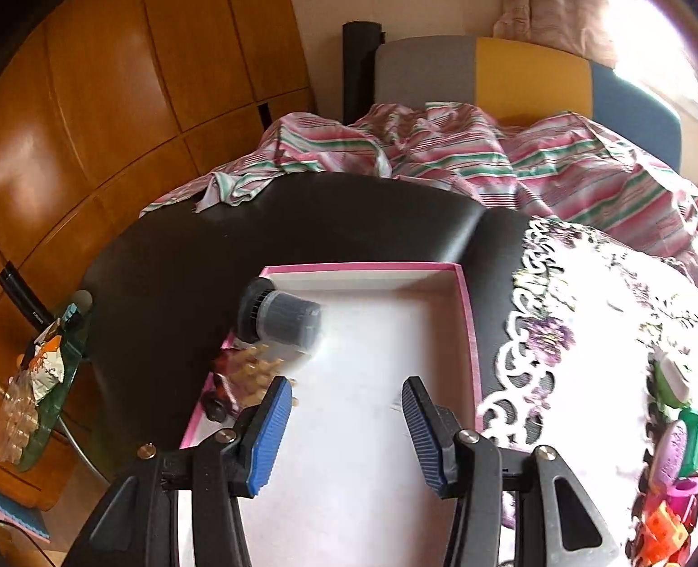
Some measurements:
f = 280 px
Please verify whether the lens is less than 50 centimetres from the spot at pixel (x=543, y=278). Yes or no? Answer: yes
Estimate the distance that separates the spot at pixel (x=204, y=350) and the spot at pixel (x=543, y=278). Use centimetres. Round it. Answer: about 37 centimetres
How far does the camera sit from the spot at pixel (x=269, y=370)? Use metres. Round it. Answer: about 0.17 metres
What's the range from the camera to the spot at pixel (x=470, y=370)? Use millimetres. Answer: about 162 millimetres
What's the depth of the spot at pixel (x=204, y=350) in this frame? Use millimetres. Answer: about 256 millimetres
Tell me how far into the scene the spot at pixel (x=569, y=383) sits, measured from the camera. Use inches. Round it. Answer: about 6 inches
